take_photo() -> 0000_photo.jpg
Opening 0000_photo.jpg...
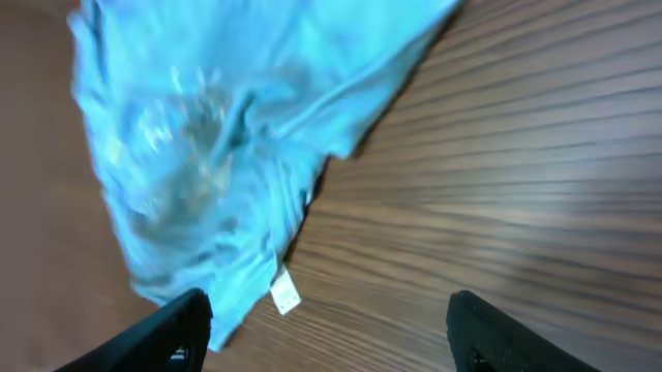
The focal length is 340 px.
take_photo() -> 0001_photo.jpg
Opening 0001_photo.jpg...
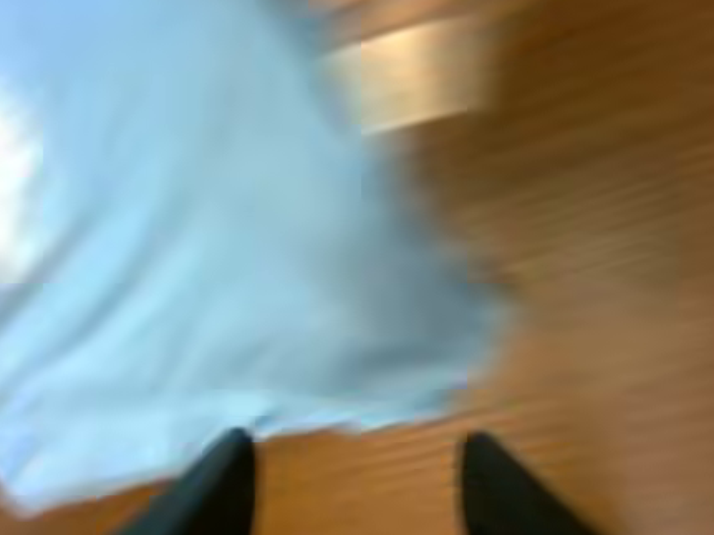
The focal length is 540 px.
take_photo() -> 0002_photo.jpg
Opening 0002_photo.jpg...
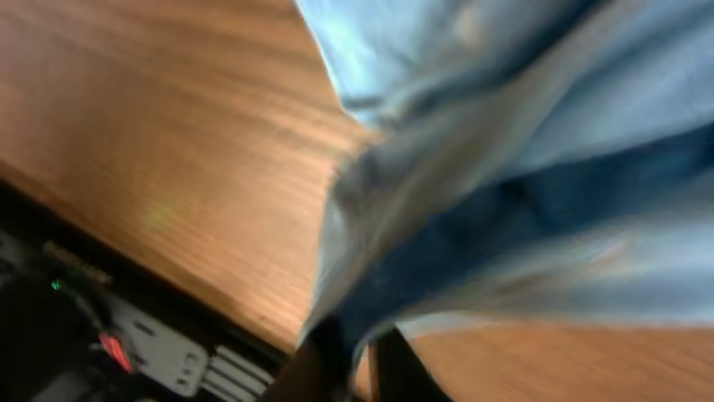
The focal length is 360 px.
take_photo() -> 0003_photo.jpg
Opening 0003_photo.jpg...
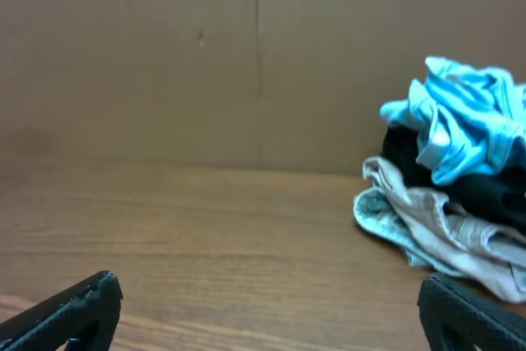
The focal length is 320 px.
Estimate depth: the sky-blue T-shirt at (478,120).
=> 324 mm
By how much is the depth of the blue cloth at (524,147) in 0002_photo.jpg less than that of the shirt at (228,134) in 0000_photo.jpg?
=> 164 mm
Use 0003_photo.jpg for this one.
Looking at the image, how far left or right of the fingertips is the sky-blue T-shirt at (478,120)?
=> right 212 mm
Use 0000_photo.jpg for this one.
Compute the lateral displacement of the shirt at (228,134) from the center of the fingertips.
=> left 91 mm
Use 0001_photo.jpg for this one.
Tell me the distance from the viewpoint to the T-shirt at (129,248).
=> 212 mm
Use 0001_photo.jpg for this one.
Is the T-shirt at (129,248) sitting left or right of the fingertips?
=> left
